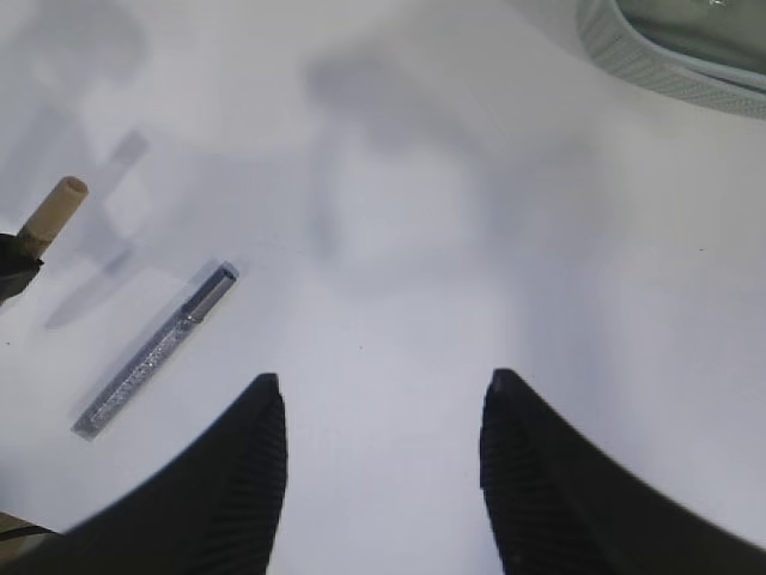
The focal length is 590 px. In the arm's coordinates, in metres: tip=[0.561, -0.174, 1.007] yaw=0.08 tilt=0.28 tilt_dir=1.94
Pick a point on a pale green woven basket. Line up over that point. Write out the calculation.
Pale green woven basket: pixel (670, 62)
Going straight down, the gripper lands at: (403, 249)
Offset right in the picture ≈ 0.106 m
Offset up in the picture ≈ 0.085 m
Picture right, in the arm's axes = (cos(yaw), sin(yaw)) = (cos(0.08), sin(0.08)) = (0.997, 0.080)
Picture up, in the arm's axes = (-sin(yaw), cos(yaw)) = (-0.080, 0.997)
Move = offset right × picture right + offset up × picture up = 0.106 × (0.997, 0.080) + 0.085 × (-0.080, 0.997) = (0.099, 0.093) m
Goal = tip + move = (0.561, -0.174) + (0.099, 0.093) = (0.660, -0.081) m
Distance to move = √(0.099² + 0.093²) = 0.136 m
Lined up before moving (within 0.02 m)? 0.136 ≥ 0.02, so no
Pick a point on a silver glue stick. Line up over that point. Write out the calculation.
Silver glue stick: pixel (157, 350)
Going straight down, the gripper lands at: (403, 249)
Offset right in the picture ≈ -0.138 m
Offset up in the picture ≈ -0.056 m
Picture right, in the arm's axes = (cos(yaw), sin(yaw)) = (cos(0.08), sin(0.08)) = (0.997, 0.080)
Picture up, in the arm's axes = (-sin(yaw), cos(yaw)) = (-0.080, 0.997)
Move = offset right × picture right + offset up × picture up = -0.138 × (0.997, 0.080) + (-0.056) × (-0.080, 0.997) = (-0.133, -0.067) m
Goal = tip + move = (0.561, -0.174) + (-0.133, -0.067) = (0.428, -0.241) m
Distance to move = √((-0.133)² + (-0.067)²) = 0.149 m
Lined up before moving (within 0.02 m)? 0.149 ≥ 0.02, so no
